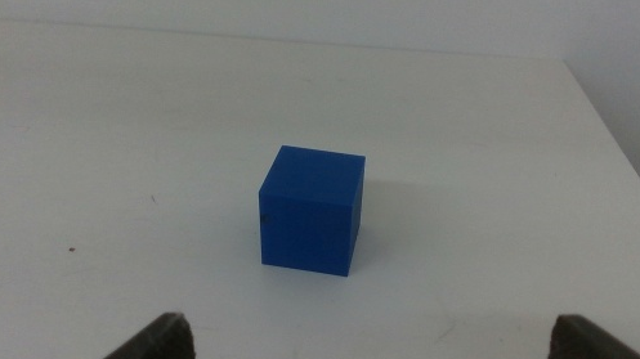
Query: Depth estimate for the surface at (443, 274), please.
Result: Roughly 12.8in
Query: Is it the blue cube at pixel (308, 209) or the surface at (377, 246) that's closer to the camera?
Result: The blue cube at pixel (308, 209)
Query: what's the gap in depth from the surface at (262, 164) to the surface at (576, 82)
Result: Roughly 5.8in
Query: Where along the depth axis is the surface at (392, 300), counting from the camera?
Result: Roughly 12.1in
